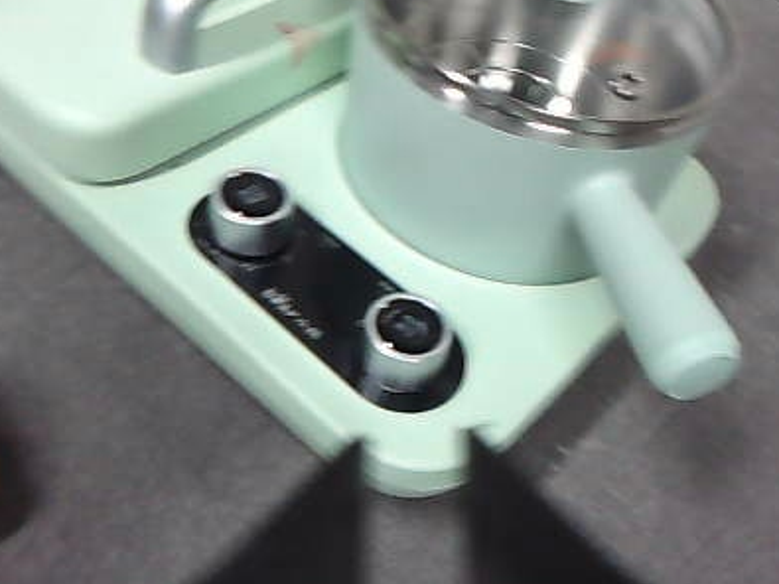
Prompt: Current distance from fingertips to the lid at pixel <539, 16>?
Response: 26.7 cm

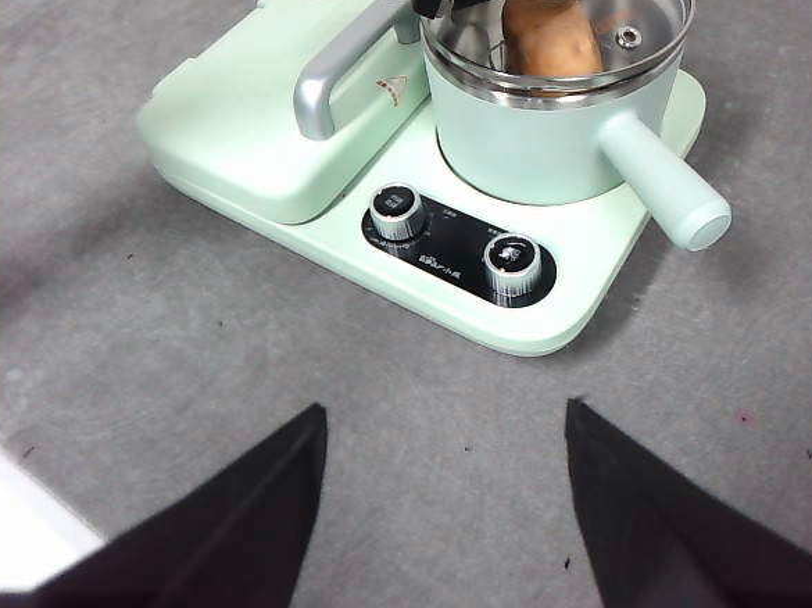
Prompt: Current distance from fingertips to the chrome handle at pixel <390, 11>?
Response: 35.7 cm

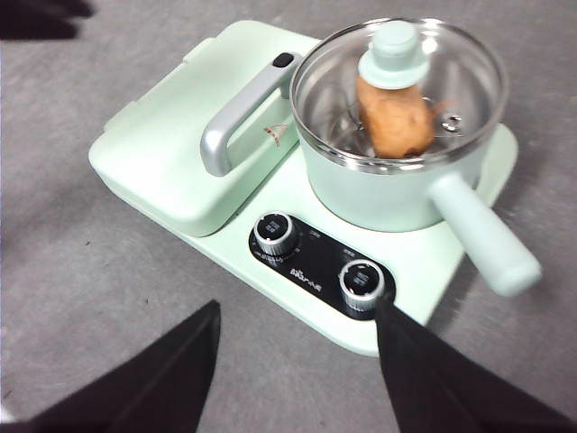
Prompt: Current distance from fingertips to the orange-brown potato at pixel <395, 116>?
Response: 21.7 cm

